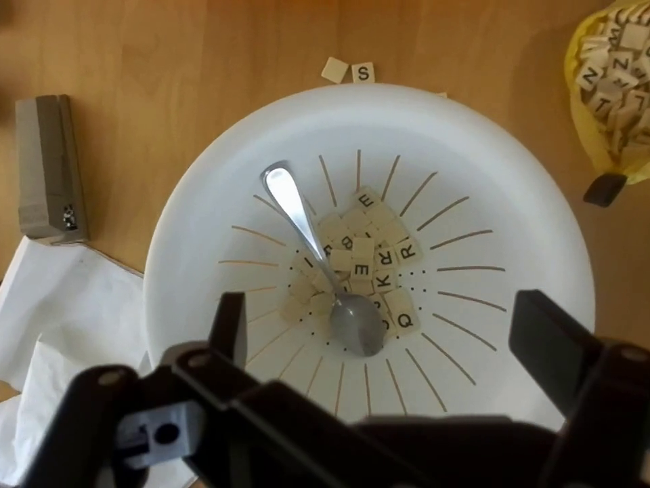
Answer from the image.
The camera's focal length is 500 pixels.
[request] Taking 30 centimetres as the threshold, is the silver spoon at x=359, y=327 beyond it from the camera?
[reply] Yes.
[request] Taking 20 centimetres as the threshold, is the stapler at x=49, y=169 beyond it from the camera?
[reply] Yes.
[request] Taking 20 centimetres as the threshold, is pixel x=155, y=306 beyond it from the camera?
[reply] Yes.
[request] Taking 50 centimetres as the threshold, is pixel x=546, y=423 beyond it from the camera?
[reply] No.
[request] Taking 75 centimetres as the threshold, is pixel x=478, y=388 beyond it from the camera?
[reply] No.
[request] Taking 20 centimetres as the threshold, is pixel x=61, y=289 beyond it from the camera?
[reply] Yes.
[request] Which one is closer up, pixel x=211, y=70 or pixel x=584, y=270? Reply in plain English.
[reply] Going with pixel x=584, y=270.
